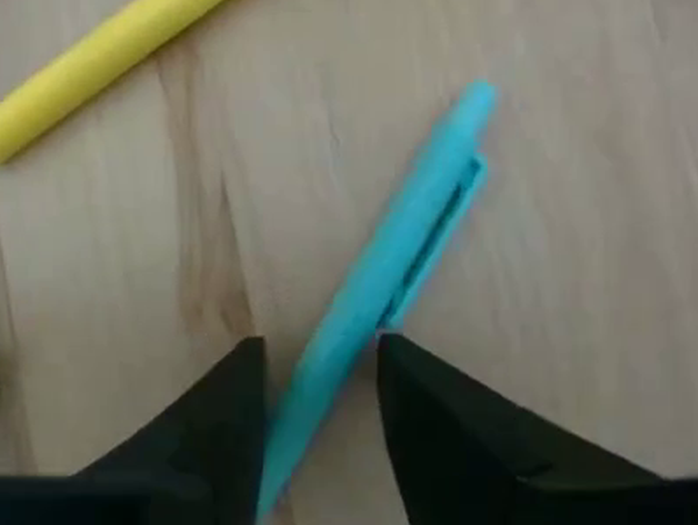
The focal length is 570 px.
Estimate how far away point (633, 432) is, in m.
0.107
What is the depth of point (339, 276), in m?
0.110
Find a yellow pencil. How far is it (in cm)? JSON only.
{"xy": [141, 21], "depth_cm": 11.0}
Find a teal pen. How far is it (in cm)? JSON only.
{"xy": [377, 285], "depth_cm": 10.7}
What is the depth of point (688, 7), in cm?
11.2
